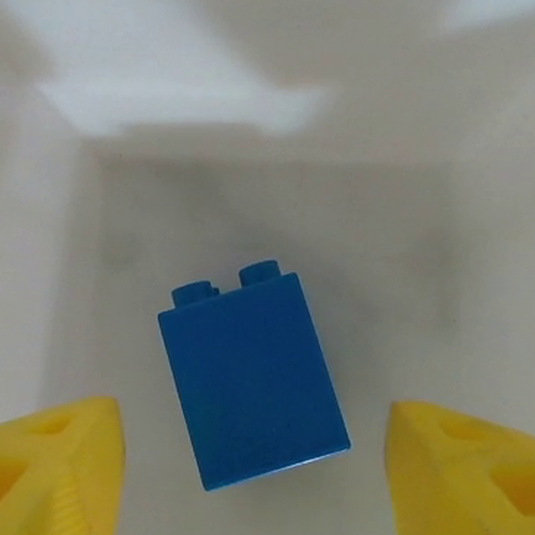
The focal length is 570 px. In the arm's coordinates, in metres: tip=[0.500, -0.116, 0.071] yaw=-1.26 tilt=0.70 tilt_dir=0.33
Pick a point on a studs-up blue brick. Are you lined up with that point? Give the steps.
Studs-up blue brick: pixel (262, 414)
Spot straight below the gripper: (257, 414)
Offset right in the picture ≈ 0.001 m
Offset up in the picture ≈ 0.000 m
Picture right, in the arm's axes = (cos(yaw), sin(yaw)) = (cos(-1.26), sin(-1.26)) = (0.306, -0.952)
Picture up, in the arm's axes = (-sin(yaw), cos(yaw)) = (0.952, 0.306)
Move = offset right × picture right + offset up × picture up = 0.001 × (0.306, -0.952) + 0.000 × (0.952, 0.306) = (0.000, -0.001) m
New position = tip + move = (0.500, -0.116) + (0.000, -0.001) = (0.500, -0.117) m
Distance to move = √(0.000² + (-0.001)²) = 0.001 m
Lined up (within 0.02 m)? 0.001 < 0.02, so yes
